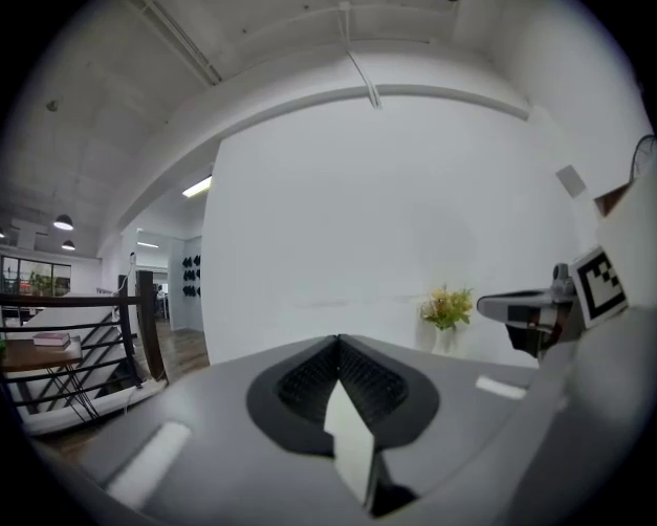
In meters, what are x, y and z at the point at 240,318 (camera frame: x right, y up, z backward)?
(-0.400, -0.251, -0.646)

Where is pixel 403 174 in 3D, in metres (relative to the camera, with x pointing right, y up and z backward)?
(0.301, 0.355, -0.546)

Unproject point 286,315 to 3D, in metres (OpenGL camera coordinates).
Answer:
(-0.166, -0.211, -0.600)

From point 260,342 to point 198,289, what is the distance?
12.252 ft

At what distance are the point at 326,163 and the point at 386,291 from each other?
579 millimetres

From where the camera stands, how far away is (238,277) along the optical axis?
66.3cm

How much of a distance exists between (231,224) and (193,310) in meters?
4.003

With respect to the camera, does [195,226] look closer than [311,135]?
No

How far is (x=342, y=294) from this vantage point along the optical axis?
56.2 cm

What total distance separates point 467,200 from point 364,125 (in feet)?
1.894

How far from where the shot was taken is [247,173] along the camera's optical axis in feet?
2.325

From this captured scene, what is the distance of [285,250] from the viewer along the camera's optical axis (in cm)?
62.2

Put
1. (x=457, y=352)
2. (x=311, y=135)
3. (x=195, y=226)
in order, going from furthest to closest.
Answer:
1. (x=195, y=226)
2. (x=311, y=135)
3. (x=457, y=352)

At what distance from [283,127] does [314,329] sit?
1033 mm

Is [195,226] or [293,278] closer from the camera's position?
[293,278]

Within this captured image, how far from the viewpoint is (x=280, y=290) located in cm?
61.4

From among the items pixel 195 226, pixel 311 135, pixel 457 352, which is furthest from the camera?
pixel 195 226

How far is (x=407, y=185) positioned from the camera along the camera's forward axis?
540 millimetres

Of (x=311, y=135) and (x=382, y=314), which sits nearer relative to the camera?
(x=382, y=314)

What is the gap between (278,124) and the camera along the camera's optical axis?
70.9cm

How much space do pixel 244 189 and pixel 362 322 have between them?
81.5 centimetres

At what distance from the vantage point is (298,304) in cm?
59.4

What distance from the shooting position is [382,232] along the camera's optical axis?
1.797 ft
